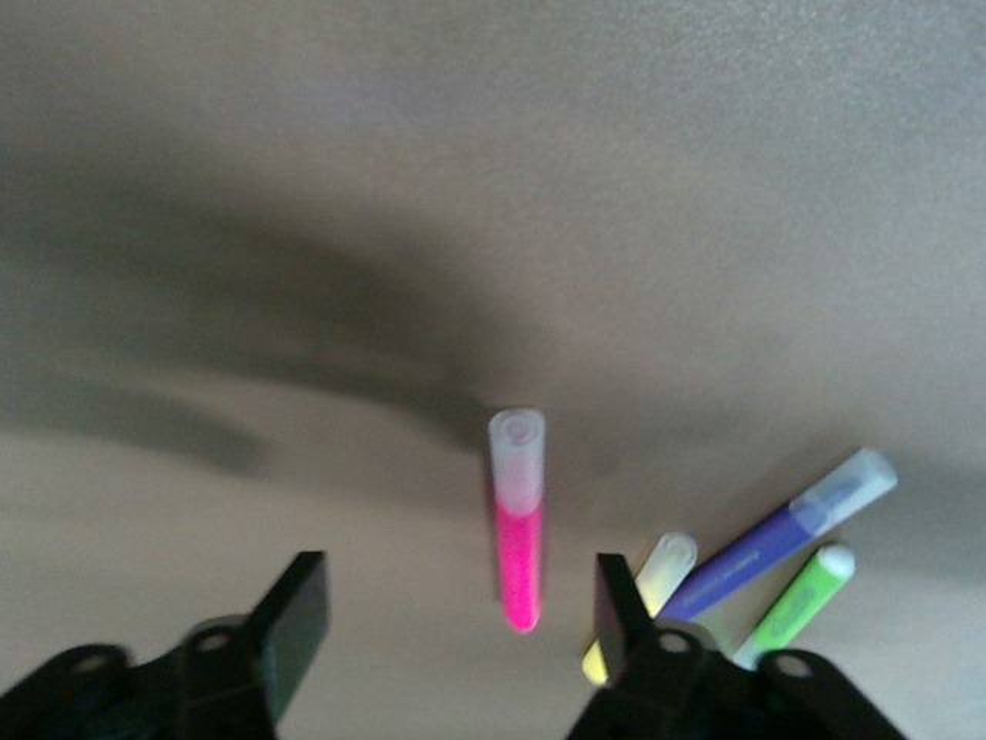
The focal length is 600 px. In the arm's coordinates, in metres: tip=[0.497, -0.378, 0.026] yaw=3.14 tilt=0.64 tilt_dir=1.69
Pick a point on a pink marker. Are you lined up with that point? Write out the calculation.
Pink marker: pixel (521, 532)
Where the gripper would land, going straight down: (452, 491)
Offset right in the picture ≈ 0.022 m
Offset up in the picture ≈ -0.017 m
Picture right, in the arm's axes = (cos(yaw), sin(yaw)) = (cos(3.14), sin(3.14)) = (-1.000, 0.002)
Picture up, in the arm's axes = (-sin(yaw), cos(yaw)) = (-0.002, -1.000)
Move = offset right * picture right + offset up * picture up = 0.022 * (-1.000, 0.002) + (-0.017) * (-0.002, -1.000) = (-0.022, 0.017) m
Goal = tip + move = (0.497, -0.378) + (-0.022, 0.017) = (0.475, -0.361) m
Length of the move = sqrt((-0.022)^2 + 0.017^2) = 0.028 m
Lined up (within 0.02 m)? 0.028 >= 0.02, so no
